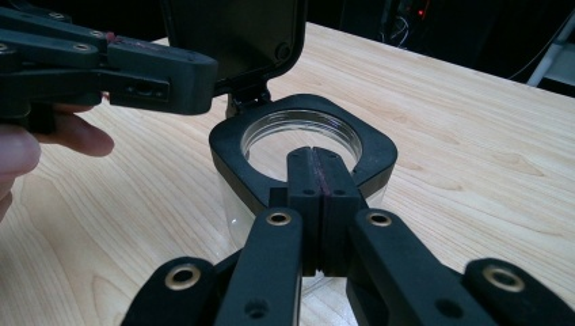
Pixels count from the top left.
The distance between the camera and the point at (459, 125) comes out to 294 mm.
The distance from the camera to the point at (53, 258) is 181 mm.
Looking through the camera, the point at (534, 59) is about 1277 mm away.
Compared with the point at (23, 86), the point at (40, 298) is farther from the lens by 77 mm.
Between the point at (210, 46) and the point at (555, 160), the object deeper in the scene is the point at (555, 160).
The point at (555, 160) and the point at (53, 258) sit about 390 mm from each other.
